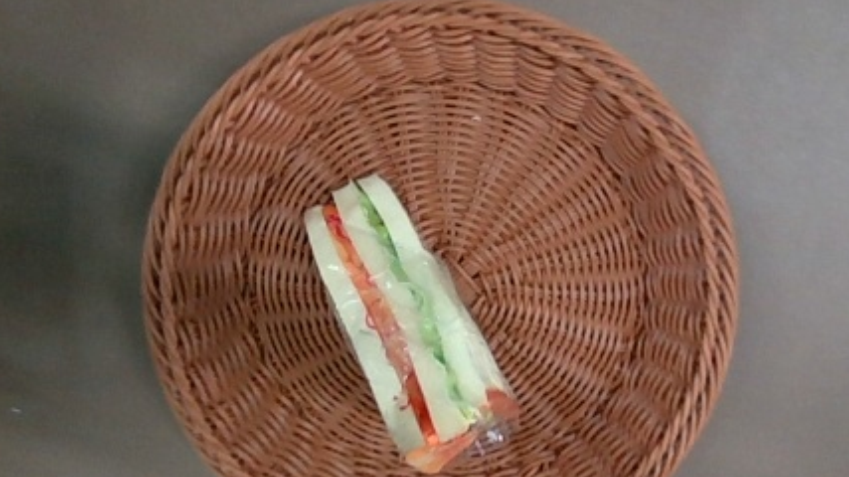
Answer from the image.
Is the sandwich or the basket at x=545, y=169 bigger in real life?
the basket
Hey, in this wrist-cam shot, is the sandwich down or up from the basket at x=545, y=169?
down
